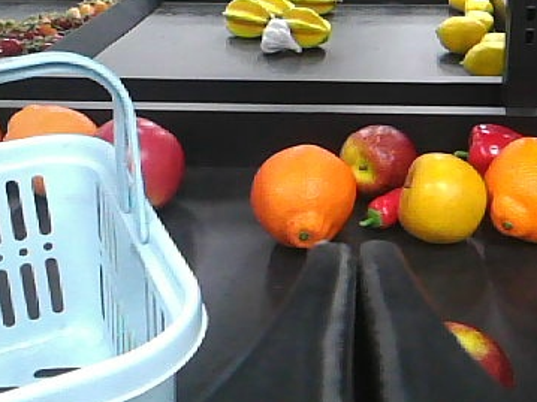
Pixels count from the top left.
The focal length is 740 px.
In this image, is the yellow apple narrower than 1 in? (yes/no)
no
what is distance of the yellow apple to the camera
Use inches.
approx. 24.9 in
